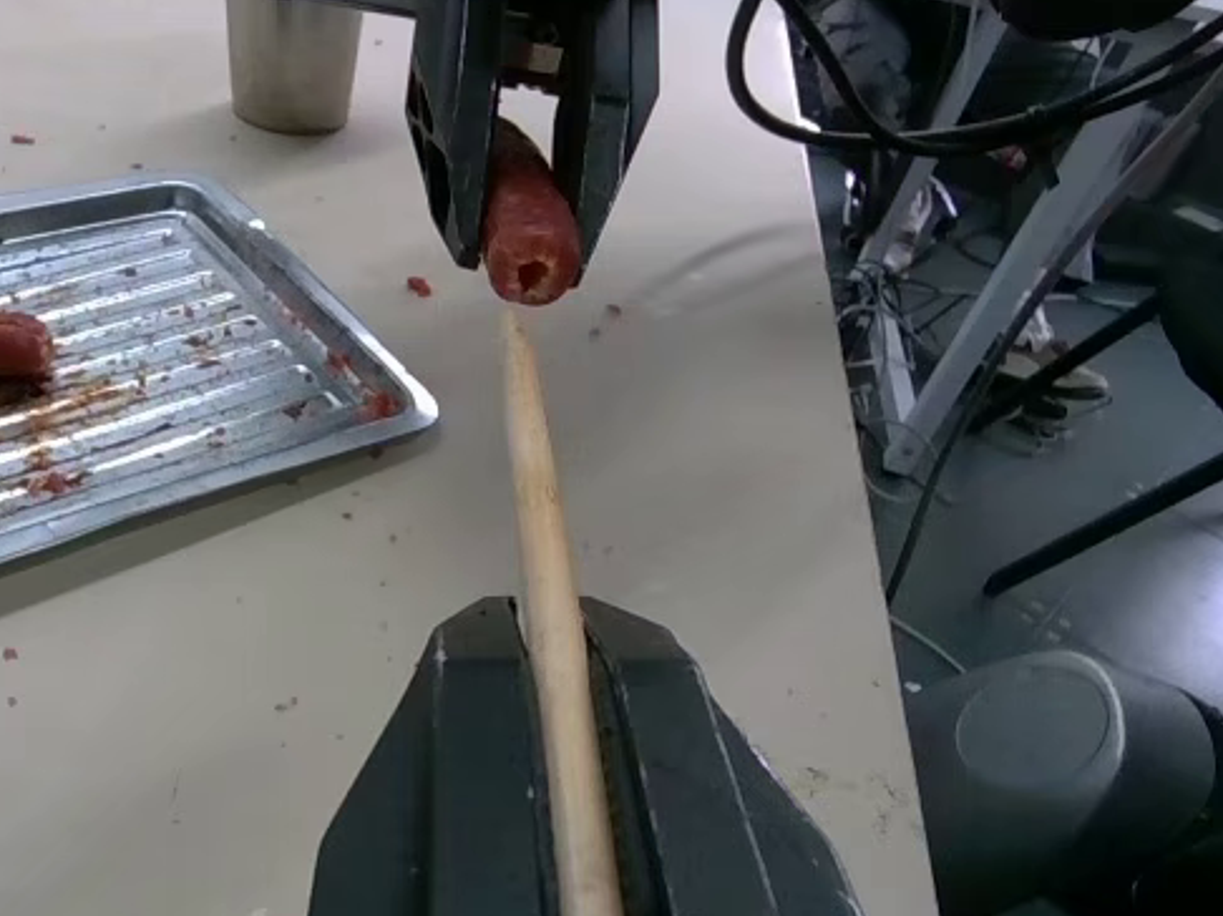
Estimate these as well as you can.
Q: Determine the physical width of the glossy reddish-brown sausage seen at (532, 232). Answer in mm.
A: 14 millimetres
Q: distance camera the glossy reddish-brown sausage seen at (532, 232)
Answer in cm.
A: 16.2 centimetres
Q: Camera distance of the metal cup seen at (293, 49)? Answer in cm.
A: 37.1 centimetres
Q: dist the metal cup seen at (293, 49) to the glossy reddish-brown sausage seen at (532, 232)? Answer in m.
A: 0.264 metres
